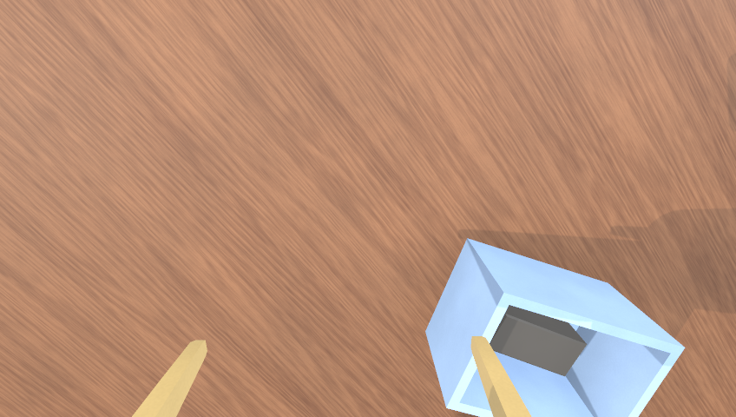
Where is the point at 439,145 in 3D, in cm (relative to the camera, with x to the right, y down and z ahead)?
(4.1, -3.6, 24.0)

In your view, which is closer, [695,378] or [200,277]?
[200,277]

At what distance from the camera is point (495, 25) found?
8.70 inches

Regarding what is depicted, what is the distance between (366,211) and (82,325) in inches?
7.88

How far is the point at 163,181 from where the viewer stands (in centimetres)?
24.2

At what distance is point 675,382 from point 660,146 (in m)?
0.179

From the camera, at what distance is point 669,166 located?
249 millimetres

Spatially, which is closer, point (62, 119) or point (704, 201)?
point (62, 119)

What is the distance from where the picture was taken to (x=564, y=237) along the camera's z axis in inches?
10.29

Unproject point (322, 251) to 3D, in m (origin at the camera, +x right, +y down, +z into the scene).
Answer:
(-0.028, 0.027, 0.259)

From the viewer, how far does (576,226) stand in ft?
0.850

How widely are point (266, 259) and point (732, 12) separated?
29.5 centimetres

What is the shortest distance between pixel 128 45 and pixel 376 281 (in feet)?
0.631

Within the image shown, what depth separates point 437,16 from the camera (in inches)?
8.61

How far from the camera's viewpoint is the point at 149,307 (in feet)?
0.877

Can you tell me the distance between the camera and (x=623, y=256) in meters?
0.267

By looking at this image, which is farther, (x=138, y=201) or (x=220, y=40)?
(x=138, y=201)
